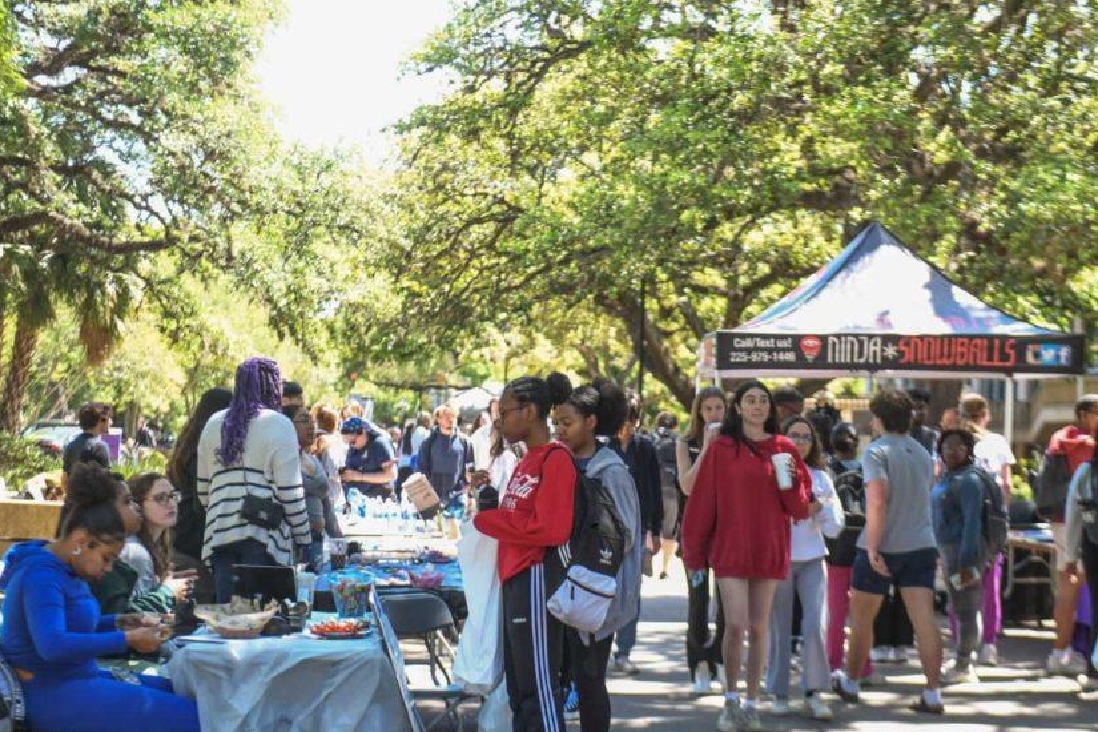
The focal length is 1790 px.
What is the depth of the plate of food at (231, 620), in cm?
714.6
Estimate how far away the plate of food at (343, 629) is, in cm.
733.6
